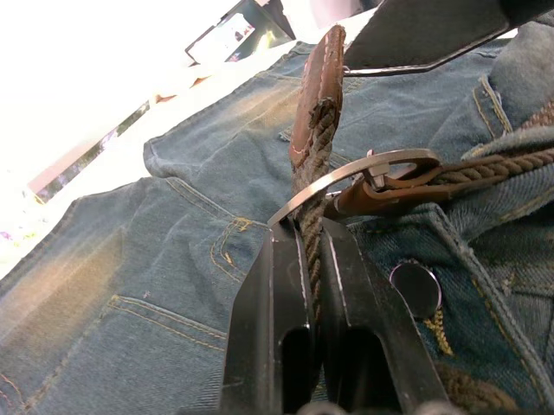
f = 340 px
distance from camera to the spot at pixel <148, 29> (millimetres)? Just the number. 796
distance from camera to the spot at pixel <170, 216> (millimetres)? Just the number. 270
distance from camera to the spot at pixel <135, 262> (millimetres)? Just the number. 246
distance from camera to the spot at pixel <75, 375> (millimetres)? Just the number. 192
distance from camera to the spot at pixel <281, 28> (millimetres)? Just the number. 953
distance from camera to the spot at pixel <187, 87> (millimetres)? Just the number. 623
